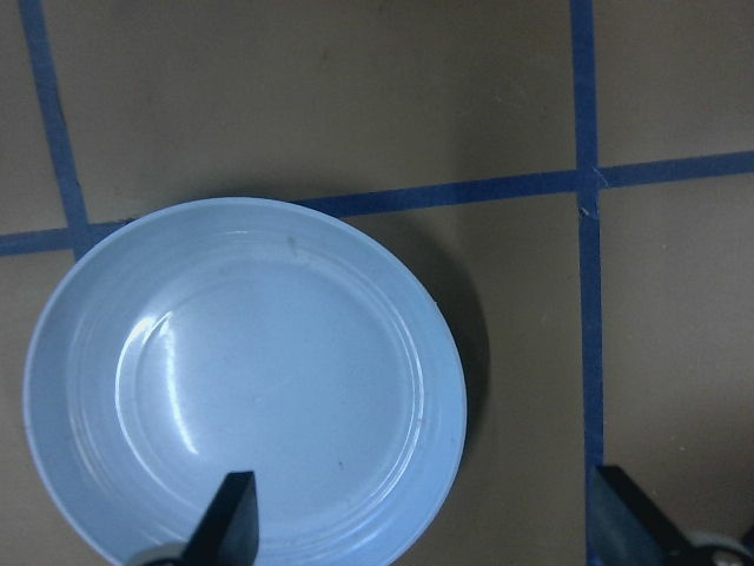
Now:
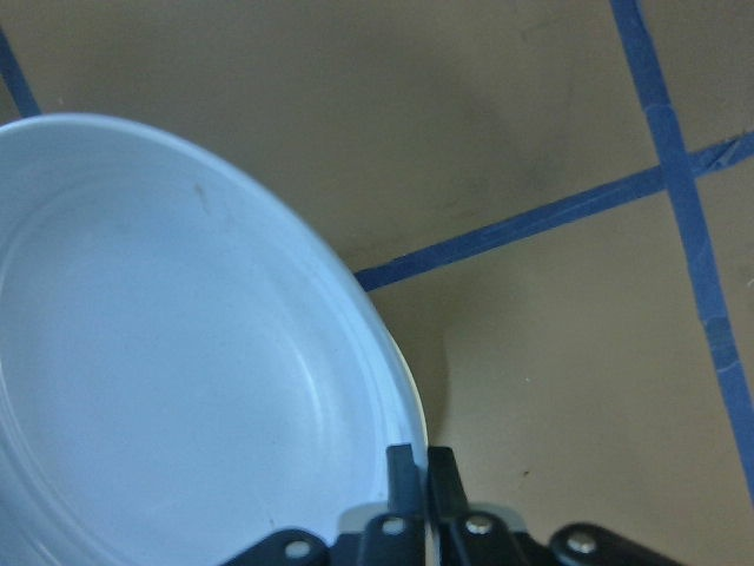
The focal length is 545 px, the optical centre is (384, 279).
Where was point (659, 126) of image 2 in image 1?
[61, 199]
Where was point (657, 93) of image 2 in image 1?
[62, 173]
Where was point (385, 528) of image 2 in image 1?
on the gripper
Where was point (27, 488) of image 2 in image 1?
out of view
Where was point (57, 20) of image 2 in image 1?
out of view
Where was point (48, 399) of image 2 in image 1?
out of view
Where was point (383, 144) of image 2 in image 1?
out of view
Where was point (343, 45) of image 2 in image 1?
out of view
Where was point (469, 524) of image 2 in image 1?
on the gripper
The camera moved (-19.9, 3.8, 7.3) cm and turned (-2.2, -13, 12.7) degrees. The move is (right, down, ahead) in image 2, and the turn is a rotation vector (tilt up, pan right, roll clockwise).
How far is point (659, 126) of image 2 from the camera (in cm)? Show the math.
In image 1: (61, 199)
Lens distortion: small
With the camera's turn undone = (61, 199) rotated by (2.2, 13, -12.7) degrees = (198, 240)
Shift in x = 198 - 659 = -461 px
Pixels from centre = 198 - 384 = -186 px
Depth = (focal length × move right - pixels from centre × move ahead) / shift = (545 × (-19.9) - (-186) × 7.3) / (-461) = (-10845.5 - (-1357.8)) / (-461) = -9487.7 / (-461) = 20.6 cm
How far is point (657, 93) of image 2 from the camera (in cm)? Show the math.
In image 1: (62, 173)
Lens distortion: small
With the camera's turn undone = (62, 173) rotated by (2.2, 13, -12.7) degrees = (194, 217)
Shift in x = 194 - 657 = -463 px
Pixels from centre = 194 - 384 = -190 px
Depth = (focal length × move right - pixels from centre × move ahead) / shift = (545 × (-19.9) - (-190) × 7.3) / (-463) = (-10845.5 - (-1387)) / (-463) = -9458.5 / (-463) = 20.4 cm
